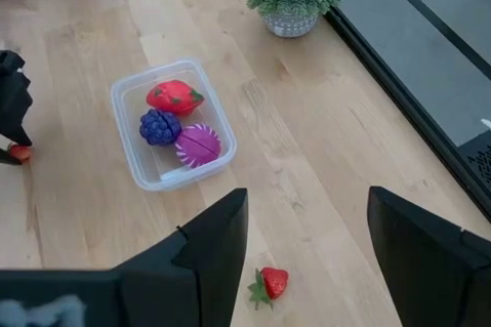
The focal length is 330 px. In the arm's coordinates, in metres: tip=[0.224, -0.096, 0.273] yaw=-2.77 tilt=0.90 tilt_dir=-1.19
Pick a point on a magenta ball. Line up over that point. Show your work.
Magenta ball: pixel (197, 142)
Going straight down, the gripper lands at: (287, 299)
Gap right in the image: about -0.105 m
Gap up in the image: about 0.164 m
Image right, in the arm's axes = (cos(yaw), sin(yaw)) = (cos(-2.77), sin(-2.77)) = (-0.932, -0.363)
Image up, in the arm's axes = (-sin(yaw), cos(yaw)) = (0.363, -0.932)
Move = gap right * image right + gap up * image up = -0.105 * (-0.932, -0.363) + 0.164 * (0.363, -0.932) = (0.157, -0.115) m
Target = tip + move = (0.224, -0.096) + (0.157, -0.115) = (0.381, -0.211) m
Length of the move = sqrt(0.157^2 + (-0.115)^2) = 0.195 m
Lined up before moving (within 0.02 m)? 0.195 >= 0.02, so no
